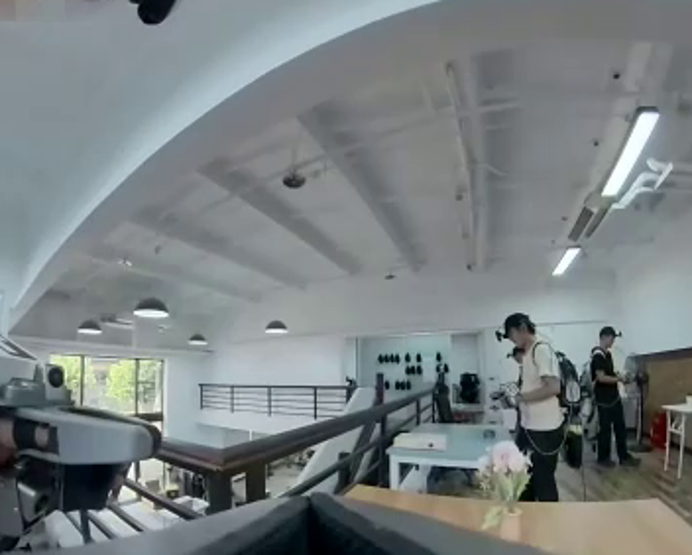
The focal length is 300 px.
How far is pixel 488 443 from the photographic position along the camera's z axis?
170.4cm

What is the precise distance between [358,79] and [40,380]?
114.7 centimetres

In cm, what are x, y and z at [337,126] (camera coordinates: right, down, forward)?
(-6.7, -154.4, 303.7)

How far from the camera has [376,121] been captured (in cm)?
295.9

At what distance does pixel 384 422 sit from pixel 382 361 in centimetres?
436.8

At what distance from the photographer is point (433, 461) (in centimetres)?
151.1

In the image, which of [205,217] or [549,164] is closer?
[549,164]

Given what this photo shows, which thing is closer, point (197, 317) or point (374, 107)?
point (374, 107)

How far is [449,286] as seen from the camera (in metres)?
6.307

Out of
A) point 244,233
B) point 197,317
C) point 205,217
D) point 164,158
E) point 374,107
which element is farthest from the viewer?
point 197,317

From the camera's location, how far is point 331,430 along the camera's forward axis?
120.4cm

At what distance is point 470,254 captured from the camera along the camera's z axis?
559.0cm

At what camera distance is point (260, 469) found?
0.771 meters

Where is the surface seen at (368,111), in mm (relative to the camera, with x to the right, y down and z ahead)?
(235, -1604, 2839)

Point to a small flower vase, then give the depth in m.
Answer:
(498, 481), 0.607 m

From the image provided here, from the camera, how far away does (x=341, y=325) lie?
655.4 cm

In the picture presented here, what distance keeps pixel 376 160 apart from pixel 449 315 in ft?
12.314

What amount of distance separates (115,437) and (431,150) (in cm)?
373.3
